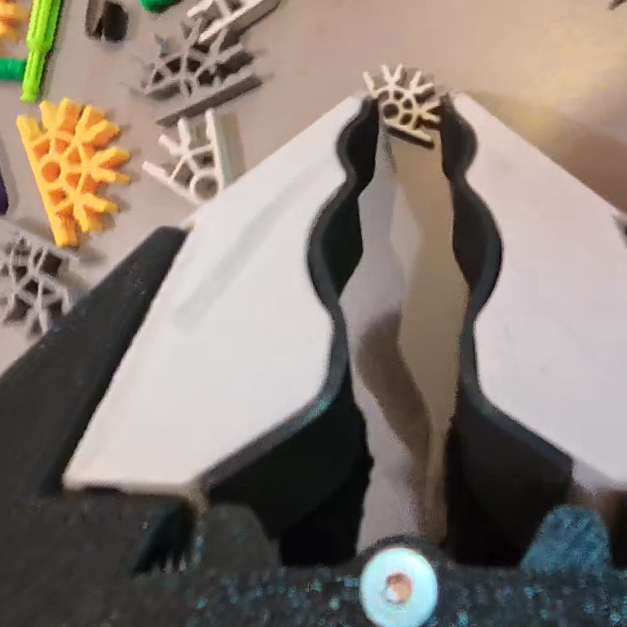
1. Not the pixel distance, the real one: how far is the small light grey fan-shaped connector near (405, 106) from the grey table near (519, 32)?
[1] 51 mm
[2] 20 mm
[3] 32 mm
[3]
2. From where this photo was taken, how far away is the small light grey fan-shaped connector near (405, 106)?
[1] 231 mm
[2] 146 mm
[2]
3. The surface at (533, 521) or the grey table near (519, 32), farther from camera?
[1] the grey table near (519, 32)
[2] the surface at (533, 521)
[1]
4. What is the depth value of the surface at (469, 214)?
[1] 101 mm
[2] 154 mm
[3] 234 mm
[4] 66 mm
[1]
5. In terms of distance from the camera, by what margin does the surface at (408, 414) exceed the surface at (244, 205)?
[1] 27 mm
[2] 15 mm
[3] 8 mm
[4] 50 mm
[4]
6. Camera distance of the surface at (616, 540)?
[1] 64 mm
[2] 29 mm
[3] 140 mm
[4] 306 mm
[1]
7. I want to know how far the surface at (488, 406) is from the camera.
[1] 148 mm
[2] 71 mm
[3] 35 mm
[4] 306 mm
[2]
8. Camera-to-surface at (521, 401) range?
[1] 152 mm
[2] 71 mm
[2]
